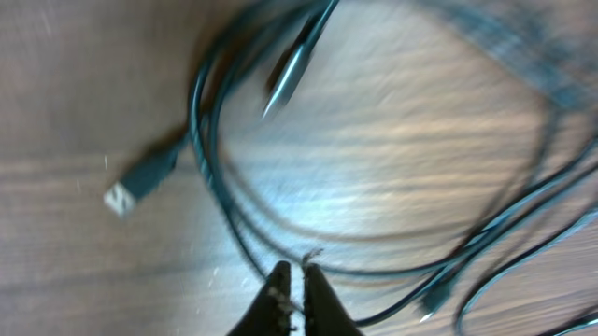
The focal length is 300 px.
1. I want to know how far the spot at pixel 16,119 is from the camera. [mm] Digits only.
127
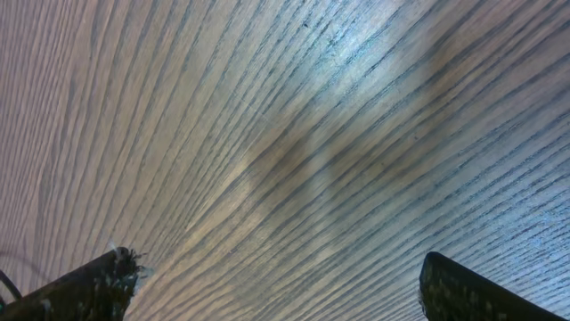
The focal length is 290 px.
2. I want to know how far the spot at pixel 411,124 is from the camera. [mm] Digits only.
121
